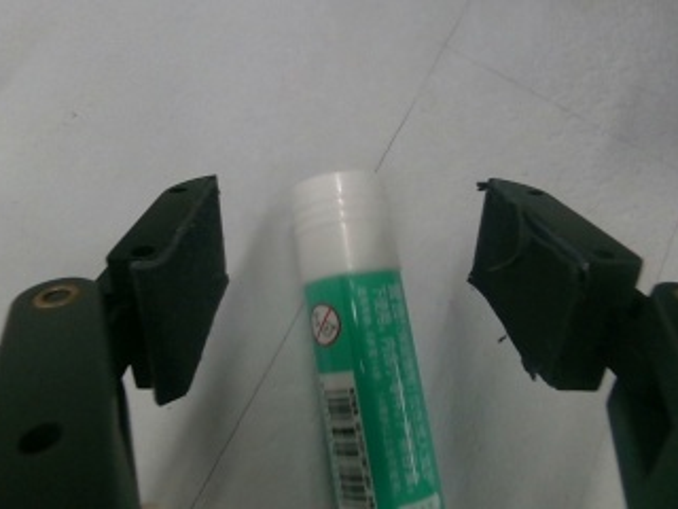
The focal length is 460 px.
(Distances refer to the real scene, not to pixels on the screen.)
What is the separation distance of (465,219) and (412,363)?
0.179 ft

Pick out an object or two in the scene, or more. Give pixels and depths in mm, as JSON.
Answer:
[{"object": "green glue stick", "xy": [361, 350], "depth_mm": 105}]

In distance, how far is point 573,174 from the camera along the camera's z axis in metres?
0.152

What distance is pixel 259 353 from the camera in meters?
0.126

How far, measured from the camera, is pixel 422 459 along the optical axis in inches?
4.06

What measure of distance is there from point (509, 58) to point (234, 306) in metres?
0.124

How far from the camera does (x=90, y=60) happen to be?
138mm

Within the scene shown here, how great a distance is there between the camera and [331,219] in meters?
0.110

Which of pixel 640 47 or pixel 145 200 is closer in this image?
pixel 145 200

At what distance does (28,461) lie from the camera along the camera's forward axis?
47 mm

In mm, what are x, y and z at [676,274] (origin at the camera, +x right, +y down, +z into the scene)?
(107, 6, 149)

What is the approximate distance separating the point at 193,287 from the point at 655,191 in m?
0.150

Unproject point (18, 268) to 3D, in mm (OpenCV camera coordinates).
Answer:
(-88, 4, 122)

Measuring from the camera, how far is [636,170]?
0.155 metres

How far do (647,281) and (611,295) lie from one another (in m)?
0.084

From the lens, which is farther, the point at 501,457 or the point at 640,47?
the point at 640,47

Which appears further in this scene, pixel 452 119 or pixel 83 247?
pixel 452 119

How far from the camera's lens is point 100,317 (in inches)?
2.71
